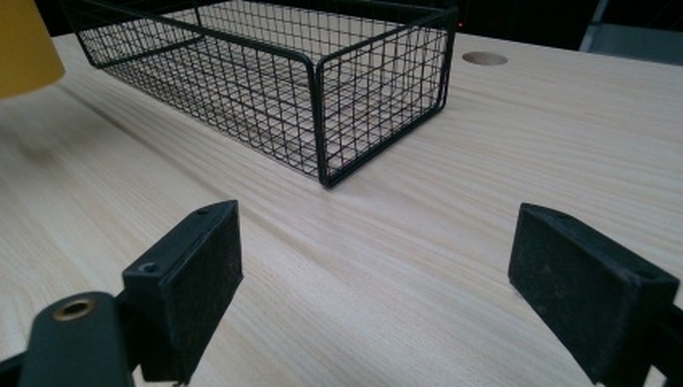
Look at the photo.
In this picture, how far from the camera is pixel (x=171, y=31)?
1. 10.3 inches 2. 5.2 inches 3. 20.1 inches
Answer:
3
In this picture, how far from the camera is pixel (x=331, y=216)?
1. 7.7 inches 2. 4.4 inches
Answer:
1
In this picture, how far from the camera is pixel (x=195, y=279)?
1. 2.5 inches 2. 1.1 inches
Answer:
1
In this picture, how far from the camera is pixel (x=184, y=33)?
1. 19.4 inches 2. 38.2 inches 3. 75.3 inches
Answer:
1
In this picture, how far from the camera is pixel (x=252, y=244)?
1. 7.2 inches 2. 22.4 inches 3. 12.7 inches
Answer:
1
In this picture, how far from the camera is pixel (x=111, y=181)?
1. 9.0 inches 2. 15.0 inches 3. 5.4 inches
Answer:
1
